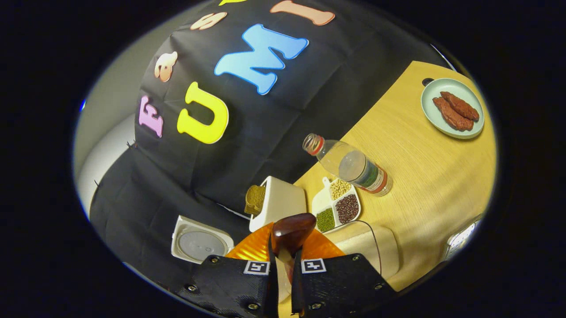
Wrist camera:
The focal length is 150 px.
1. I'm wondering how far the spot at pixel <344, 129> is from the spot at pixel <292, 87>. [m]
0.291 m
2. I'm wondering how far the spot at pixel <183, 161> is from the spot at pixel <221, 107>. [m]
0.580 m
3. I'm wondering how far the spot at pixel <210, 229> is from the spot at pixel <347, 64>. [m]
0.866 m
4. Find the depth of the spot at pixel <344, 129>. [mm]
553 mm
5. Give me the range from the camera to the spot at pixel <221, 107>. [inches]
22.2 in
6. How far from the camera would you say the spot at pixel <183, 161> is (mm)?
831 mm
